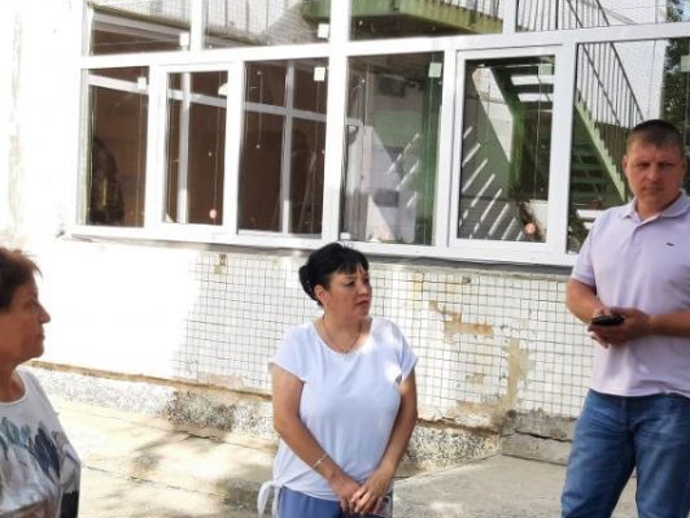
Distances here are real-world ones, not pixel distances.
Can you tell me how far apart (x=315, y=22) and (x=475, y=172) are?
61.2 inches

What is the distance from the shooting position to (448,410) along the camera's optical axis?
6751mm

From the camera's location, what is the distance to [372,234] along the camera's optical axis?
7322mm

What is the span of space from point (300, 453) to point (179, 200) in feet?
16.8

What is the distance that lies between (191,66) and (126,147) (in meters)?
0.86

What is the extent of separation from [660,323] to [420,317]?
136 inches

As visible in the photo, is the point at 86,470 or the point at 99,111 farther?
the point at 99,111

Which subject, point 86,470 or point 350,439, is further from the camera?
point 86,470

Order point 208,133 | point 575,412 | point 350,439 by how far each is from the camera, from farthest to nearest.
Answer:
point 208,133 → point 575,412 → point 350,439

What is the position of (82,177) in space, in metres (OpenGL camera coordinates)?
(-1.98, 0.62, -8.76)

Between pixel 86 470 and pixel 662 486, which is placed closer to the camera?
pixel 662 486

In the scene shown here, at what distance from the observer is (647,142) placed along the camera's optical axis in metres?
3.59

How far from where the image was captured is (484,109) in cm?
685

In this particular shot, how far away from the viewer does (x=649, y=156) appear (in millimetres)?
3577

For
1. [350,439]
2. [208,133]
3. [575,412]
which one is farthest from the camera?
[208,133]

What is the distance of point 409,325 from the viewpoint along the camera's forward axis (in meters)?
6.91

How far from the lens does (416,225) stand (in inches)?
281

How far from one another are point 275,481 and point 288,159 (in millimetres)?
4424

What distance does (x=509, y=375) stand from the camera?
654cm

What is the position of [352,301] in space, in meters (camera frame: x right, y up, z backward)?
(0.02, -0.13, -3.45)

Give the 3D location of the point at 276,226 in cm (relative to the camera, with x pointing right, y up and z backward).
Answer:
(-46, 22, -780)

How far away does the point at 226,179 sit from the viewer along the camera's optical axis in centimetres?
803

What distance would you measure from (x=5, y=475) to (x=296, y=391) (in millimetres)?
1309
